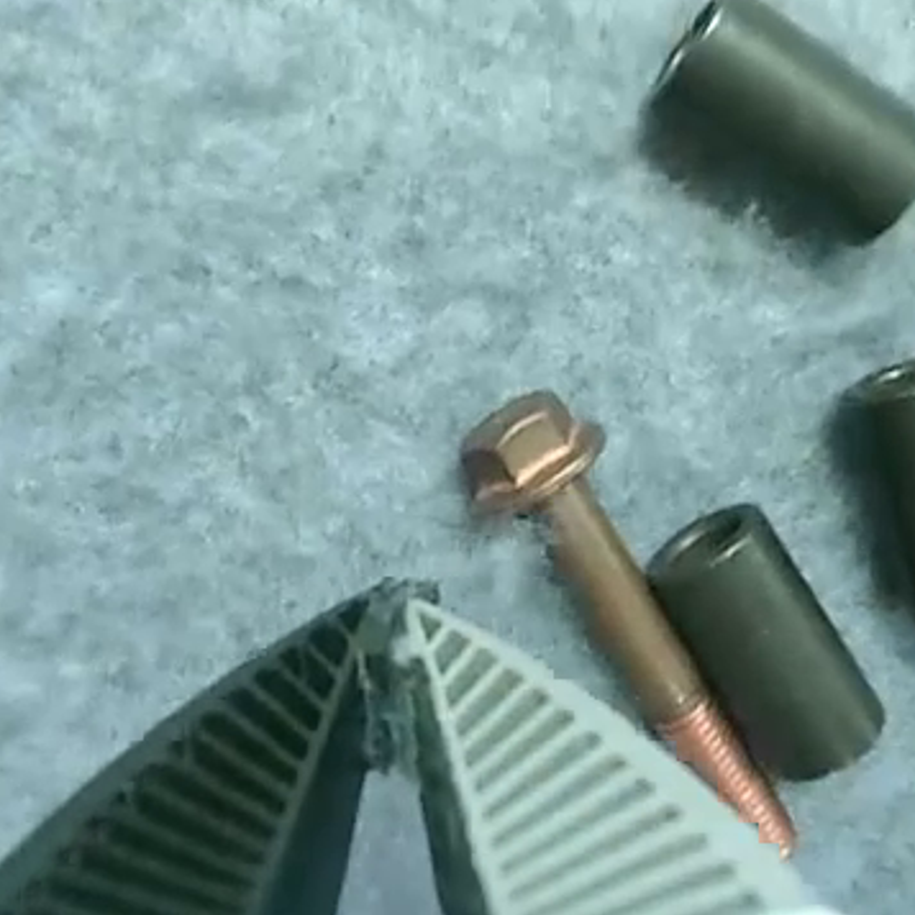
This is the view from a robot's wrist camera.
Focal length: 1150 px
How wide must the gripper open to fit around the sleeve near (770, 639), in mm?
18
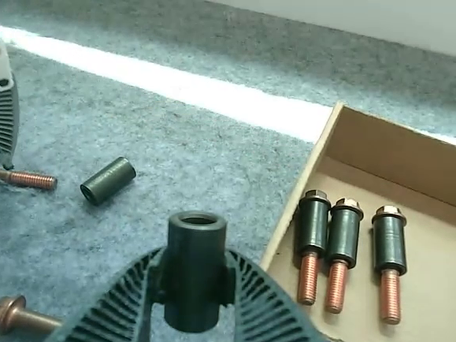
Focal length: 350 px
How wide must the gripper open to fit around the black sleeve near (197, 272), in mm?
22
